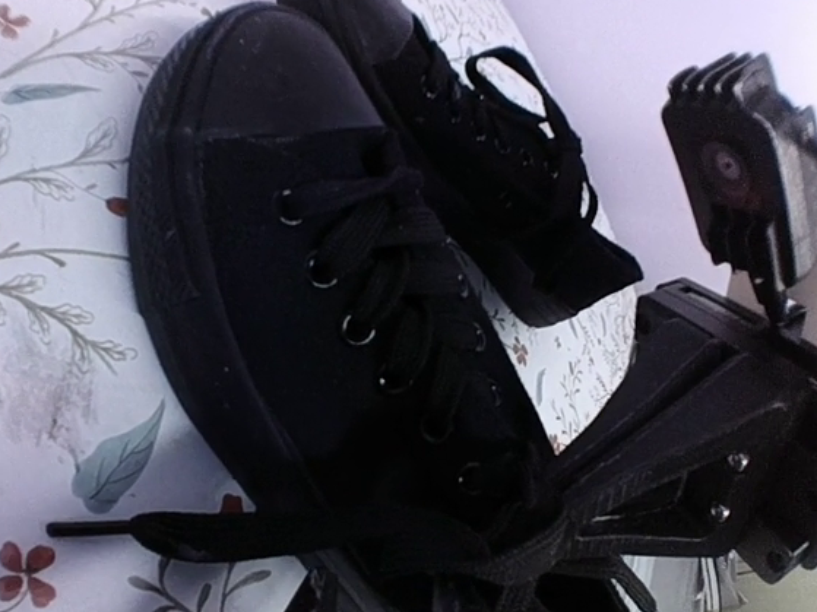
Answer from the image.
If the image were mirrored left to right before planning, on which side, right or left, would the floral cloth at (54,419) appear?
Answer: Right.
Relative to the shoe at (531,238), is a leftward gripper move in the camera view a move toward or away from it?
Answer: Away from.
